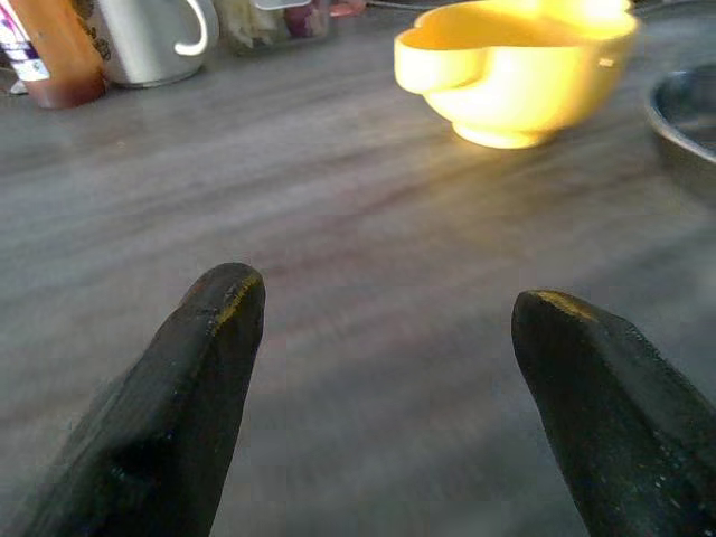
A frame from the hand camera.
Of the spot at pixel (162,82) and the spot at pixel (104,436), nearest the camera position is the spot at pixel (104,436).
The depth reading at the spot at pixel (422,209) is 18.8 centimeters.
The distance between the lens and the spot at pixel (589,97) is 20.0 centimeters.
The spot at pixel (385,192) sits 20.0 centimeters from the camera.
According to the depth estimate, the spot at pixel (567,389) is 7.9 centimeters from the camera.
